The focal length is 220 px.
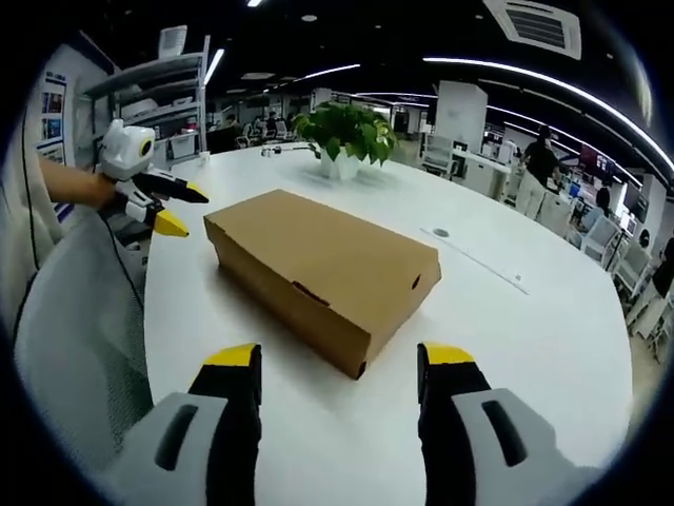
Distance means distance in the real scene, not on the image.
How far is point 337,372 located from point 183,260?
33.9 centimetres

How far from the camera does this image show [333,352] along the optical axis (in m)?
0.202

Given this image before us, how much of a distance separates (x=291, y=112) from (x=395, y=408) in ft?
23.695

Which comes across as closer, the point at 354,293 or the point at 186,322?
the point at 354,293

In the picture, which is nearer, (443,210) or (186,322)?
(186,322)

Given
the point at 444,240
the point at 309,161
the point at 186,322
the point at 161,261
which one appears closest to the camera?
the point at 186,322

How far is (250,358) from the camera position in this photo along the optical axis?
0.282 ft

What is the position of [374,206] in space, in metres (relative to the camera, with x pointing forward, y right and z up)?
(0.588, 0.099, 0.117)

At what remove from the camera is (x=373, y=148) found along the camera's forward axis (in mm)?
665

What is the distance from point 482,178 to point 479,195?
2234 millimetres

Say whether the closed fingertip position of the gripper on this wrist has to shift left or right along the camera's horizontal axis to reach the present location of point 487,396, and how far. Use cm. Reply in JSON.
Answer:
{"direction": "right", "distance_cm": 3.9}

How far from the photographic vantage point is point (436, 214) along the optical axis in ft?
1.877

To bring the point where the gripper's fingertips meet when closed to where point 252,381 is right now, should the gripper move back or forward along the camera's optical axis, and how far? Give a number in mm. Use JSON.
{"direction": "back", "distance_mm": 55}

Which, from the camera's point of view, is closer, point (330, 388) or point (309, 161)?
point (330, 388)

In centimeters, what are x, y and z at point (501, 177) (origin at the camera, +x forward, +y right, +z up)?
(240.1, 232.8, 101.8)

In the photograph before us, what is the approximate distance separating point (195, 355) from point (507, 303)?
46.8 cm

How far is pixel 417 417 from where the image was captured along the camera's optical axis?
0.529 feet

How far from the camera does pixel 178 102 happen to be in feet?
7.021

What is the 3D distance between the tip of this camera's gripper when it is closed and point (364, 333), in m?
0.025

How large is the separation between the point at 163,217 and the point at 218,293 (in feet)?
0.452

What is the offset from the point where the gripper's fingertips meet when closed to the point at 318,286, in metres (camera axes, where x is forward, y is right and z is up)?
(0.057, -0.028, 0.024)

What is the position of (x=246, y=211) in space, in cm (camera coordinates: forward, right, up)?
(30.9, -13.6, 5.7)

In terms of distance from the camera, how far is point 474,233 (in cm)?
49.6

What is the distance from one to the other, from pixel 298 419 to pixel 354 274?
0.151 meters

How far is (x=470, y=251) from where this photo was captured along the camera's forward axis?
0.422 metres

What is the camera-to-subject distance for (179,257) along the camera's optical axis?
0.353 m

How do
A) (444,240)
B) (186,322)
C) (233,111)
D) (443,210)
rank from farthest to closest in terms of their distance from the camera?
(233,111), (443,210), (444,240), (186,322)
